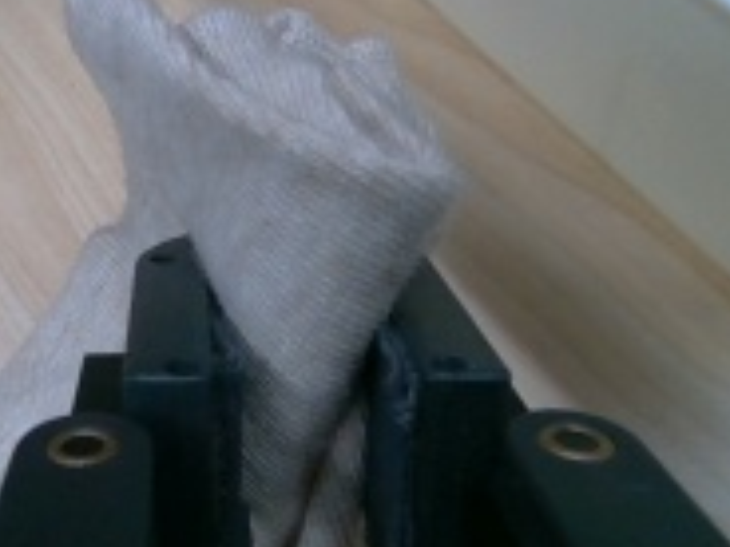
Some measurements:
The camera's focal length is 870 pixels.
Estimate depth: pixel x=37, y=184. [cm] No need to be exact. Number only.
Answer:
21
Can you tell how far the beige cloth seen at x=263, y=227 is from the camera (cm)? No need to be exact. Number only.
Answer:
9
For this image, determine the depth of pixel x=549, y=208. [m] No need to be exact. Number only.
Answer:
0.20
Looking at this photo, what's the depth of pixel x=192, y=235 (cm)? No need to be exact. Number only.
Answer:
9
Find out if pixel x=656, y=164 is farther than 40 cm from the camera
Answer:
no
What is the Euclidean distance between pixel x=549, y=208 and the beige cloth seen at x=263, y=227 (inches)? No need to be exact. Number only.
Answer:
5
